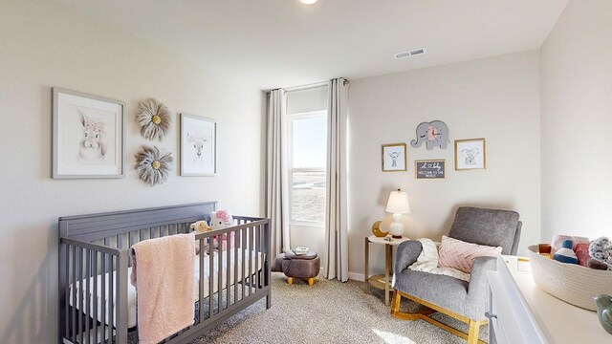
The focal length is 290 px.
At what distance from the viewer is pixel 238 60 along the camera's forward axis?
2.98m

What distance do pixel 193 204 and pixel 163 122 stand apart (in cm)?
86

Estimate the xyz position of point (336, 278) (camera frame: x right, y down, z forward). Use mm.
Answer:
(371, 1313, 3520)

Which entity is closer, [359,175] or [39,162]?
[39,162]

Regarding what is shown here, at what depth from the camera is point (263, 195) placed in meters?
4.07

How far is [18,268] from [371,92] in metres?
3.47

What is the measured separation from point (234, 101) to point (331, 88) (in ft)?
3.98

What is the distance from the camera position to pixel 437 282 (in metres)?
2.26

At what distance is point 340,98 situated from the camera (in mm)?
3492

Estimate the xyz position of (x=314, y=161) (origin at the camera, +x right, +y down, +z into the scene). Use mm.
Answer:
(110, -149, 3873)

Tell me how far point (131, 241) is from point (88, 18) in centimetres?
175

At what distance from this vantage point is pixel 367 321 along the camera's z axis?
2.48m

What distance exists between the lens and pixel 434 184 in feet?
10.3

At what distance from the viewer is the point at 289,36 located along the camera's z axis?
8.03 ft

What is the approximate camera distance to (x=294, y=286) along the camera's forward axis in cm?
329

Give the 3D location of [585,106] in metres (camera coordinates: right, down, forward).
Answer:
(1.66, -0.39, 1.70)

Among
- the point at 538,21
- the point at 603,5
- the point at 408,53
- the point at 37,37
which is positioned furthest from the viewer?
the point at 408,53

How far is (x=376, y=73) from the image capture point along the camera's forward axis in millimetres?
3326

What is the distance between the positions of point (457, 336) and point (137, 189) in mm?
2881

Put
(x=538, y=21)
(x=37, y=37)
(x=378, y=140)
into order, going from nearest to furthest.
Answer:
(x=37, y=37) → (x=538, y=21) → (x=378, y=140)

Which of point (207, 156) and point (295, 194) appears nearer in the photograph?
point (207, 156)

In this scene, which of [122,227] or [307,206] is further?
[307,206]

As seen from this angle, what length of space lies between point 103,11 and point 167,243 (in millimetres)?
1751
